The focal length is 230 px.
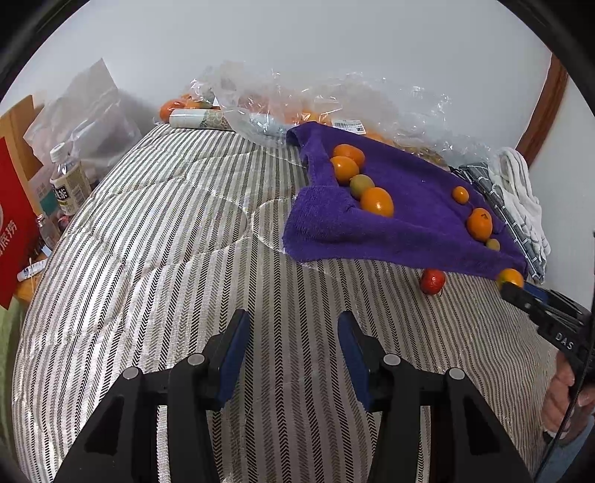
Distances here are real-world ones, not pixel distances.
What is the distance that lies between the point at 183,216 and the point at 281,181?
0.11 metres

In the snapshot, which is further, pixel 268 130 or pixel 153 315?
pixel 268 130

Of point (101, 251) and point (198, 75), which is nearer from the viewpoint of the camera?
point (101, 251)

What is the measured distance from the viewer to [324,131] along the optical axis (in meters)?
0.27

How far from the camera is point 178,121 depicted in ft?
0.86

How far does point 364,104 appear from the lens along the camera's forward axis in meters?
0.34

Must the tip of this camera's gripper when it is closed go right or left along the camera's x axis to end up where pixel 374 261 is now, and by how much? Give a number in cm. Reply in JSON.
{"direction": "right", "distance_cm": 6.6}

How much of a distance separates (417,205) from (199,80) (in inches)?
13.85

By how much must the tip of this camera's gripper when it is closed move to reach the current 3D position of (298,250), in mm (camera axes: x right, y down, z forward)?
(3, -39, 26)

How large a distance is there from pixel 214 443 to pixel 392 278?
0.551ft

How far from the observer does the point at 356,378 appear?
0.08 metres

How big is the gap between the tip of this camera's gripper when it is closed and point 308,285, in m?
0.03

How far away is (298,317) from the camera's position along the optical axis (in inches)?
5.27

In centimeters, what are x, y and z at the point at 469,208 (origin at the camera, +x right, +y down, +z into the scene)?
(31.7, -8.7, 31.7)

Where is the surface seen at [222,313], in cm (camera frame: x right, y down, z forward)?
(-4.1, 3.2, 12.4)

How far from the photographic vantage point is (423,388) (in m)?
0.06

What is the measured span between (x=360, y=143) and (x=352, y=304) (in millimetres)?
249

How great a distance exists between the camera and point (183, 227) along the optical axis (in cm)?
15.7

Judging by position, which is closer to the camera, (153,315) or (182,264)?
(153,315)

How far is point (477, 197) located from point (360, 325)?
37.9 centimetres

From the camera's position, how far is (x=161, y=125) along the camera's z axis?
0.28 meters

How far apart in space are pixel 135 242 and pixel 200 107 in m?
0.25

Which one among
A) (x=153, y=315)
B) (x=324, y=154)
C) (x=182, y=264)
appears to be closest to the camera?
(x=153, y=315)

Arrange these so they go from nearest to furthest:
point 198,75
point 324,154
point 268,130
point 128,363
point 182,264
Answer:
point 128,363 < point 182,264 < point 324,154 < point 268,130 < point 198,75

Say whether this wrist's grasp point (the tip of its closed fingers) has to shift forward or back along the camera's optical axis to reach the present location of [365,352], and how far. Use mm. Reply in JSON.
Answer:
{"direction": "back", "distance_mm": 50}

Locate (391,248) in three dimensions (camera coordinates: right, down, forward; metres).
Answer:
(0.077, -0.007, 0.170)

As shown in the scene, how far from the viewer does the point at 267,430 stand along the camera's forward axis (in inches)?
3.42
